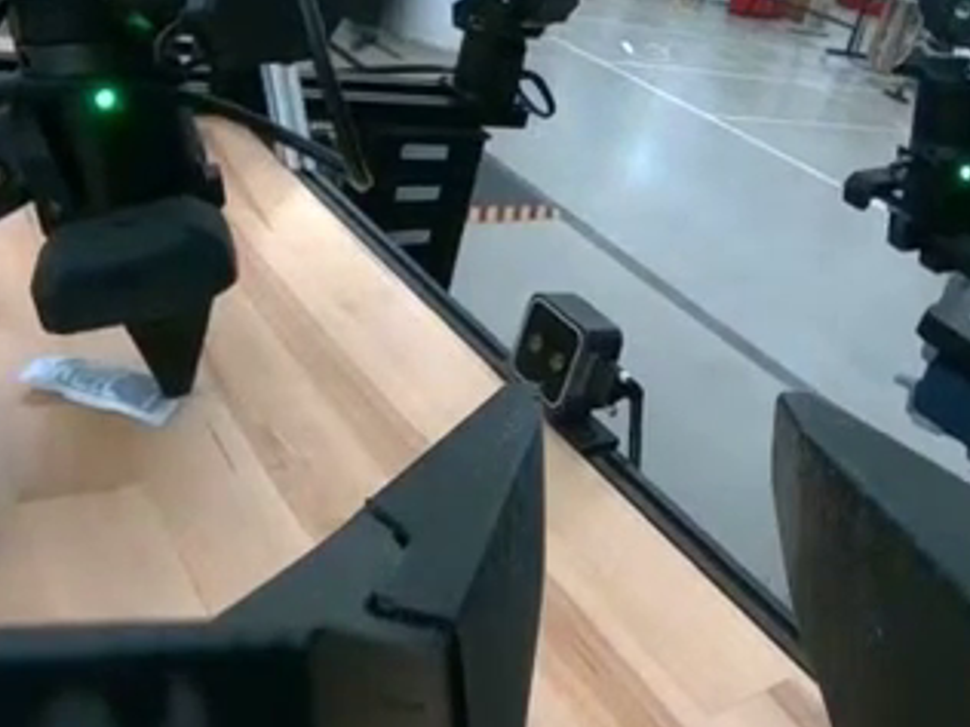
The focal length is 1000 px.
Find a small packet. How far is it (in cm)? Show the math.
Location: (112, 388)
Edges: (27, 363), (174, 407)
Size in the image = sqrt((174 - 27)**2 + (407 - 363)**2) = 153 px
Real size ~ 5.7 cm
Distance = focal length * real size / size in the image = 1000 * 5.7 / 153 = 37.3 cm
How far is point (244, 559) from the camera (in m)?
0.307
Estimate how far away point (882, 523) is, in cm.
7.7
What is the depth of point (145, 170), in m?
0.331
